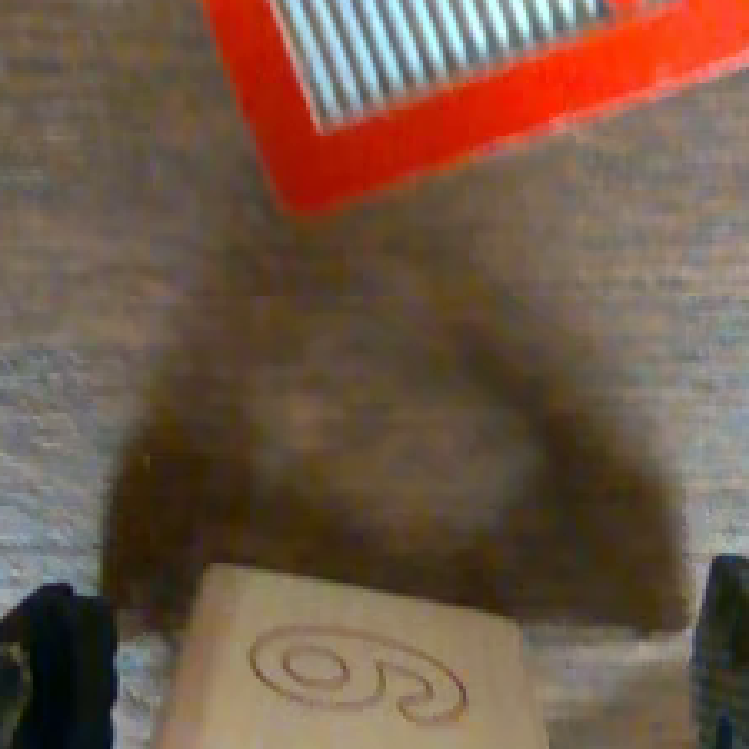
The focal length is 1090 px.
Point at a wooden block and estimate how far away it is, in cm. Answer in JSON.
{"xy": [351, 740], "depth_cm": 7.7}
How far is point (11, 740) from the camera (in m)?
0.07
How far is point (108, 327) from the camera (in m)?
0.10
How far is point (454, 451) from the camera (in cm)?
10.3
